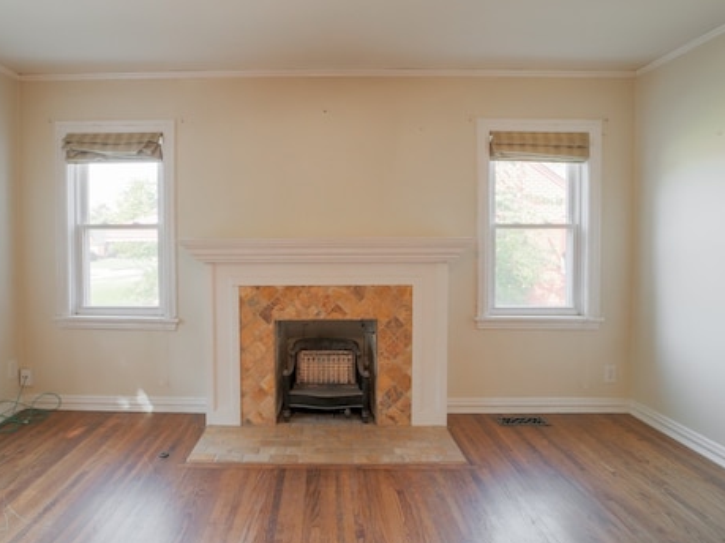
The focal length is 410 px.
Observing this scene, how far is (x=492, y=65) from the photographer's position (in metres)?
3.00

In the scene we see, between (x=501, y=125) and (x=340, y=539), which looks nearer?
(x=340, y=539)

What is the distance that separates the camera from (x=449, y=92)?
3100mm

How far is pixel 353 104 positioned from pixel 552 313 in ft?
7.28

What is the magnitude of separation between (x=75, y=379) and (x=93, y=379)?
0.15 metres

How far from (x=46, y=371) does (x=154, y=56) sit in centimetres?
251

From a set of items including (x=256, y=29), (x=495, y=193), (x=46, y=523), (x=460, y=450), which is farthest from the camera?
(x=495, y=193)

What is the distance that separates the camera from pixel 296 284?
9.52ft

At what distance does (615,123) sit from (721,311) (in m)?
1.48

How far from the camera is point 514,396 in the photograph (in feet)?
11.0

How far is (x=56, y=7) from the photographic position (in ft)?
6.43

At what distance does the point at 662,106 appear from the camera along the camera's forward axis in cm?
305

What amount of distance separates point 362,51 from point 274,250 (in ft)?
4.76

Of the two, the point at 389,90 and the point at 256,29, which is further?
the point at 389,90

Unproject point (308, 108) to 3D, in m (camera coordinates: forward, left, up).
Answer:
(3.00, 0.42, 1.24)

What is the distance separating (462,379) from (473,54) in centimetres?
235

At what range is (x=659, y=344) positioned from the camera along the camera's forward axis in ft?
10.5

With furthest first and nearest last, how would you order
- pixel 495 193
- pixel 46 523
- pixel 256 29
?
pixel 495 193 > pixel 256 29 > pixel 46 523

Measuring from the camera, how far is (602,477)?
8.39ft

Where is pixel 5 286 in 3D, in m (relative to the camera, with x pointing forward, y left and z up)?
(2.80, 2.65, -0.11)

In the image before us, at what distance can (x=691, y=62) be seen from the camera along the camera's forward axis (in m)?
2.82

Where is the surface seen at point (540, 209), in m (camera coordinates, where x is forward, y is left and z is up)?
(3.36, -1.37, 0.50)

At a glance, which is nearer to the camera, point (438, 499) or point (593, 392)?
point (438, 499)
